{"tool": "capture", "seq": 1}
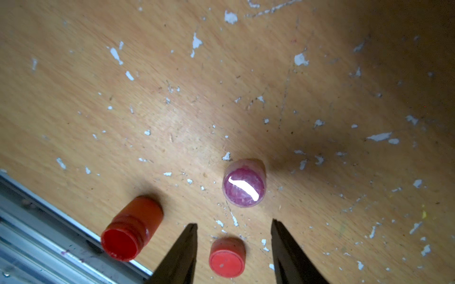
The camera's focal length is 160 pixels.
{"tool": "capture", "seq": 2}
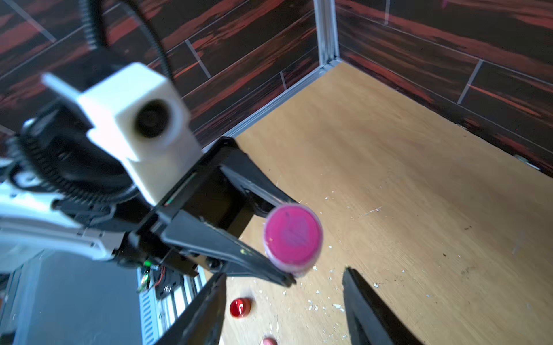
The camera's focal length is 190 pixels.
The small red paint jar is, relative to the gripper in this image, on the left.
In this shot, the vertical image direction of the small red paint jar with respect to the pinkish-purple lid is down.
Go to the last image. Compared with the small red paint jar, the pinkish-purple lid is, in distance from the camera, closer.
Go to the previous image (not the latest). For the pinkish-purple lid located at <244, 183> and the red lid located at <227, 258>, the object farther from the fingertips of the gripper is the red lid.
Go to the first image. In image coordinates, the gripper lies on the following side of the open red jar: right.
